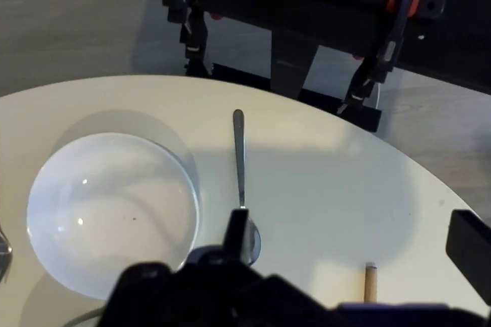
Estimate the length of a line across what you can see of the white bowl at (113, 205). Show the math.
True size ≈ 18.0 cm
Edges: (32, 244), (189, 177)
Apparent size = √((189 - 32)² + (244 - 177)²) = 171 px
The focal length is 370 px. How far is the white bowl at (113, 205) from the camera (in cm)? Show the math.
Distance = focal length × true size / apparent size = 370 × 18.0 / 171 = 38.9 cm
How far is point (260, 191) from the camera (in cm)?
45.0
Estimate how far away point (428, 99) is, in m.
1.256
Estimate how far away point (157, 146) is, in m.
0.387
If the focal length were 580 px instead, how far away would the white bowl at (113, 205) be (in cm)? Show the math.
Distance = focal length × true size / apparent size = 580 × 18.0 / 171 = 61.1 cm
